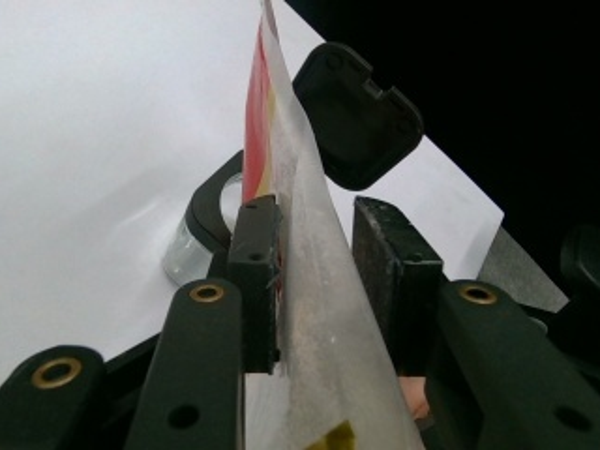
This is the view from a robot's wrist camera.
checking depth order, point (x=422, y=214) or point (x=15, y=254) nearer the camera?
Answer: point (x=15, y=254)
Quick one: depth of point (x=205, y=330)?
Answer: 64 millimetres
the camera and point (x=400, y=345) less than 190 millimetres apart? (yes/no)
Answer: yes
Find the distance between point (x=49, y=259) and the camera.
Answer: 242 millimetres
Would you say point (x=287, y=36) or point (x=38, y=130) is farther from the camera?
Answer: point (x=287, y=36)
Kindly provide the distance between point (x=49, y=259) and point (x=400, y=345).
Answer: 236 millimetres
